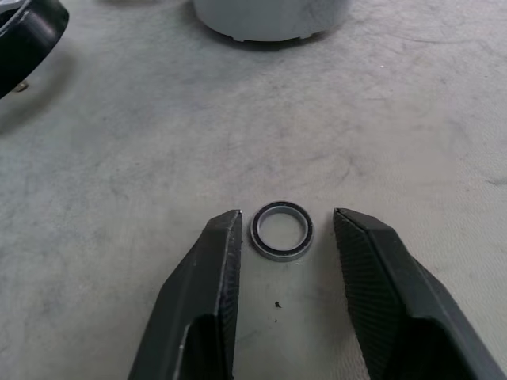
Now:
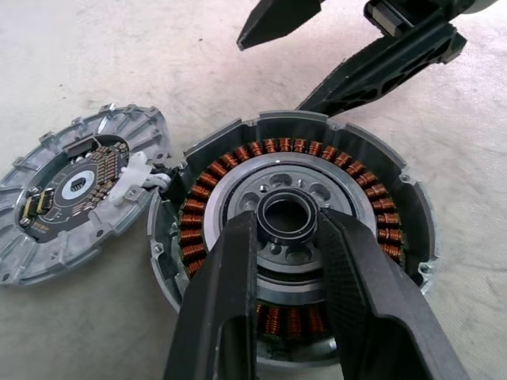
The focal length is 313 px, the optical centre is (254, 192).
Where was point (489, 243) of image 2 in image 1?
[408, 21]
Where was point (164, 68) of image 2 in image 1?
out of view
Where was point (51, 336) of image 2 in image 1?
[115, 16]
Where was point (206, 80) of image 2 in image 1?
out of view
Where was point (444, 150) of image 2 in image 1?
out of view
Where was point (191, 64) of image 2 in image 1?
out of view
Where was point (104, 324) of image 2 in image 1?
[144, 16]
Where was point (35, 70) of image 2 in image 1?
out of view
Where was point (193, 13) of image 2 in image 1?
out of view
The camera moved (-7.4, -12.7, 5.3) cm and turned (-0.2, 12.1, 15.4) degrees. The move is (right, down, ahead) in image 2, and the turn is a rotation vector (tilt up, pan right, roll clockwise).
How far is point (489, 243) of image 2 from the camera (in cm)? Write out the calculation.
In image 1: (408, 21)
Lens distortion: too large to triangulate
Depth: about 12.3 cm
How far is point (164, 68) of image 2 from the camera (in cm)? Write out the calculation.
In image 1: out of view, so can't triangulate
Depth: about 19.9 cm
